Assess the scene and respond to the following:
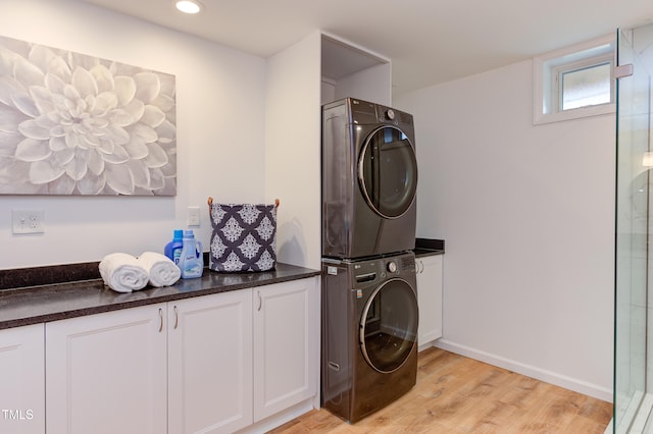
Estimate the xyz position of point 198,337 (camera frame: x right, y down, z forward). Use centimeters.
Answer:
(-59, 56, 174)

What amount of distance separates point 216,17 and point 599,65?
2440 millimetres

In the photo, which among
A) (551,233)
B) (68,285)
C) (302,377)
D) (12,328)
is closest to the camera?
(12,328)

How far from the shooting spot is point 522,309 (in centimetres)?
271

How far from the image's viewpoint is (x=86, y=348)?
143cm

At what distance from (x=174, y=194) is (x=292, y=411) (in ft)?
4.71

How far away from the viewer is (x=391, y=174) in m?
2.28

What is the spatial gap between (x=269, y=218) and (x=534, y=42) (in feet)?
6.54

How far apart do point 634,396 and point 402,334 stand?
1.17 meters

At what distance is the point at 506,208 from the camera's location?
2.78 meters

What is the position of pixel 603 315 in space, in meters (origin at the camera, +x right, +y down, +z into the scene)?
(1.75, 0.62, 2.37)

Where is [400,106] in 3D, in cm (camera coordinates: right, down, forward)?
(69, -104, 351)

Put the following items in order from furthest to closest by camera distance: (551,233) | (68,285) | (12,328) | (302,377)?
(551,233) > (302,377) > (68,285) > (12,328)

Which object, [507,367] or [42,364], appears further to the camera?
[507,367]

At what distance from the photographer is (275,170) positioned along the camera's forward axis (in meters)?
2.55

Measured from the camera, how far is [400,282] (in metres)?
2.34

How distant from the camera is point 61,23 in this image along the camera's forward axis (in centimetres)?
183

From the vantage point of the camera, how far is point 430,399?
2371mm

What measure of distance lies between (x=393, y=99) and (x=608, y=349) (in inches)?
101

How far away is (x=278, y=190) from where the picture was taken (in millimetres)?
2537

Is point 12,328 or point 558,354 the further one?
point 558,354

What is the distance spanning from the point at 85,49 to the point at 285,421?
226cm

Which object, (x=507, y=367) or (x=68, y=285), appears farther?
(x=507, y=367)
